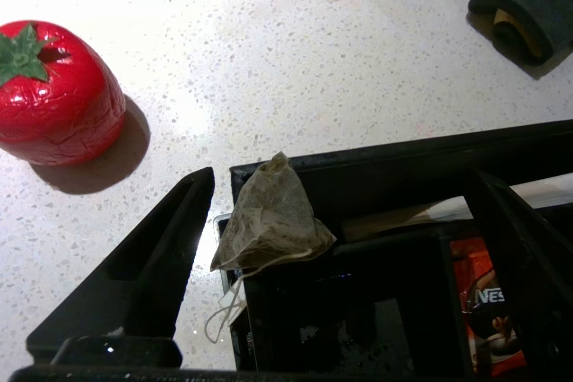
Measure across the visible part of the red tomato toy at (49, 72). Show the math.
Real size ≈ 7.9 cm
Opposite edges: (49, 23), (49, 164)
Size in the image = 164 - 23 = 141 px
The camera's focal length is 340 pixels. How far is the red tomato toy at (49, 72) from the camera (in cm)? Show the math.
Depth = focal length * real size / size in the image = 340 * 7.9 / 141 = 19.0 cm
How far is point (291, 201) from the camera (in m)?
0.117
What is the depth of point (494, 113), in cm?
27.1
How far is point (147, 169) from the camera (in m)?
0.228
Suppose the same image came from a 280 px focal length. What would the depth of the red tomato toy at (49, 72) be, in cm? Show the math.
Depth = focal length * real size / size in the image = 280 * 7.9 / 141 = 15.7 cm
